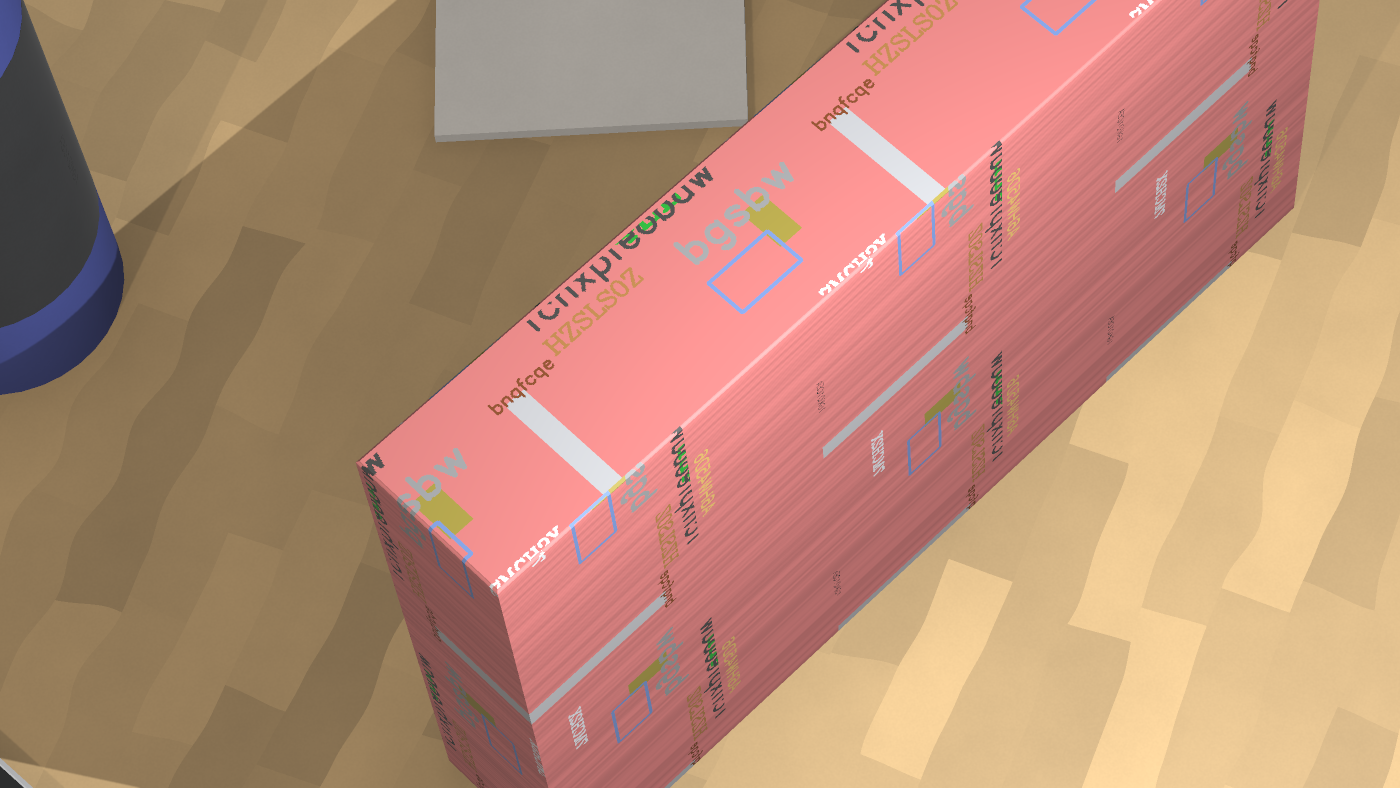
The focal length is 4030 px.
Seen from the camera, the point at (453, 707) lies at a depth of 1.13 m.
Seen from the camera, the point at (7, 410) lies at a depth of 1.25 m.
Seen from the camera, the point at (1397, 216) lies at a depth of 1.25 m.
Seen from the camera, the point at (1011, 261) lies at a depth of 1.11 m.
